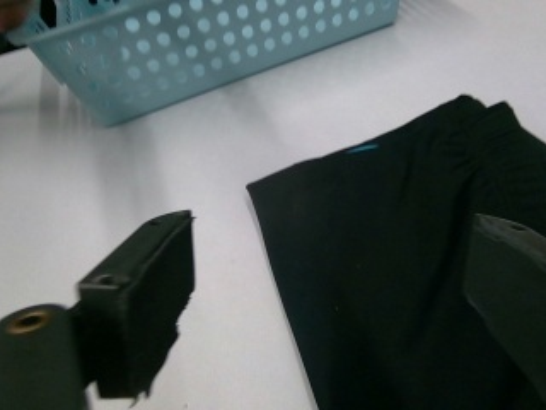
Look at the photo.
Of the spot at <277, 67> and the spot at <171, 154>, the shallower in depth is the spot at <171, 154>.
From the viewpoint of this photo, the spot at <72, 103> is 337 millimeters away.
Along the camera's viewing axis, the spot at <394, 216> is 191 millimeters out.
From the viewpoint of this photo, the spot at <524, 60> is 267 millimeters away.
